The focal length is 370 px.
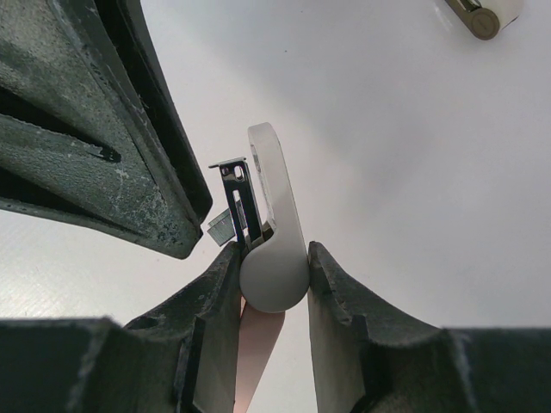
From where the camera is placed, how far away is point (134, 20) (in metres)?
0.11

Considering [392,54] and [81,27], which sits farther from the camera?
[392,54]

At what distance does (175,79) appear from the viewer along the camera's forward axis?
27.8 cm

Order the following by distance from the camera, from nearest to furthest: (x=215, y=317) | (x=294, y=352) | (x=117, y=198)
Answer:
(x=215, y=317) → (x=117, y=198) → (x=294, y=352)

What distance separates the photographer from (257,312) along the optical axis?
0.13 meters

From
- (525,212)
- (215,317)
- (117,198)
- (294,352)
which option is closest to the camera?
(215,317)

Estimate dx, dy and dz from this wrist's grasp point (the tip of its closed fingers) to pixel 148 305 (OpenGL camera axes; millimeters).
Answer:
(-90, -52, -113)

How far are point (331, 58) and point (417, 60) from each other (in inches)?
2.74

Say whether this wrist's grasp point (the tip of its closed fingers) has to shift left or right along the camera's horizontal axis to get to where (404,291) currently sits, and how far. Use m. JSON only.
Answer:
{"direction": "right", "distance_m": 0.097}

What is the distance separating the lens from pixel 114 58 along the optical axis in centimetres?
9.1

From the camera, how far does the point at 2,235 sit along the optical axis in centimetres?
25.9

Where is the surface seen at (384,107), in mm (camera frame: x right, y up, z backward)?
(85, 78, -288)

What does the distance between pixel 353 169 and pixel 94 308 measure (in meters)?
0.21

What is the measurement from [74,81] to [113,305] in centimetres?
20.8

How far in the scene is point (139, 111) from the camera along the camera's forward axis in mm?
95

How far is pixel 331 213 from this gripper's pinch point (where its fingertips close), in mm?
135

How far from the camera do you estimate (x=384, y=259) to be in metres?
0.28

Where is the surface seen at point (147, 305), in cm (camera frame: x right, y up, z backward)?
(-9.0, -7.0, -26.2)

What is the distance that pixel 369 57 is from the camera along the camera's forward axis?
0.956ft

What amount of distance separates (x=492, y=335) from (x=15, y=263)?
0.995 ft

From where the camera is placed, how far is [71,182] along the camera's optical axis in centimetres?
10.2

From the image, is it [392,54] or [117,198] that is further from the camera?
[392,54]

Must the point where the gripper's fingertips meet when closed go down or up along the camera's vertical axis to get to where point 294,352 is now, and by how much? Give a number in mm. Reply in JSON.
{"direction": "down", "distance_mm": 88}

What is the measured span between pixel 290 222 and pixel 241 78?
0.19 m

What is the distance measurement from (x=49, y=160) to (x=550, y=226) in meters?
0.34

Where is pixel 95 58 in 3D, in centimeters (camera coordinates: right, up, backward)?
(-4.1, 3.4, -8.5)

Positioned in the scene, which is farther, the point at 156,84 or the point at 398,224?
the point at 398,224
